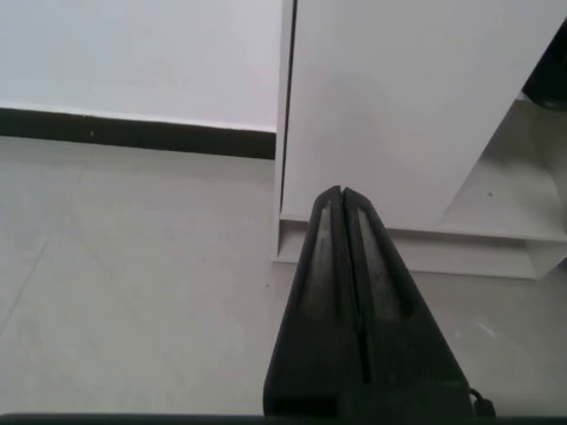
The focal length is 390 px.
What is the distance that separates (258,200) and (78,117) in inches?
16.09

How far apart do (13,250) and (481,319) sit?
2.865ft

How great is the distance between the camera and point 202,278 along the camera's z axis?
70.7 cm

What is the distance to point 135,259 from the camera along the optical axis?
72.1cm

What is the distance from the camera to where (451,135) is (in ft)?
1.546

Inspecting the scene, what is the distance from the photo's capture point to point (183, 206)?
0.790m

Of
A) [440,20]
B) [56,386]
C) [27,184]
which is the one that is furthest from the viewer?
[27,184]

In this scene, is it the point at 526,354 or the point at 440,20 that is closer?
the point at 440,20

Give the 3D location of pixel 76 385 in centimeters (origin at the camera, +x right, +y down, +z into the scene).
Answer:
(-31.3, 26.3, 59.4)

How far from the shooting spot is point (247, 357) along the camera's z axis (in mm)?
630

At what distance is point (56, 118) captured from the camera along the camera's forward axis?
2.710 ft

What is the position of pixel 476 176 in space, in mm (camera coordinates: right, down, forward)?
(359, -67, 688)

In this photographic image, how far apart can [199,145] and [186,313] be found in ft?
1.220

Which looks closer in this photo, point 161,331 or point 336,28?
point 336,28

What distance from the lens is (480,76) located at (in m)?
0.407

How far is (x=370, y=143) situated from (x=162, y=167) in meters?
0.510

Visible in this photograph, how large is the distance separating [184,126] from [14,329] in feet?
1.541

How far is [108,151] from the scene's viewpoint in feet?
2.796

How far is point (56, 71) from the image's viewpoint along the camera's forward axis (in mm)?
758

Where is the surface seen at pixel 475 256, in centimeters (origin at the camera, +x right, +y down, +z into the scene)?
(39.2, 9.1, 75.3)

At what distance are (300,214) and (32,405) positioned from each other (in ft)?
1.555

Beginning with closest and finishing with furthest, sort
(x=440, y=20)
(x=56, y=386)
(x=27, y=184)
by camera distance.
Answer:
(x=440, y=20) < (x=56, y=386) < (x=27, y=184)

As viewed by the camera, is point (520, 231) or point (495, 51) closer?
point (495, 51)
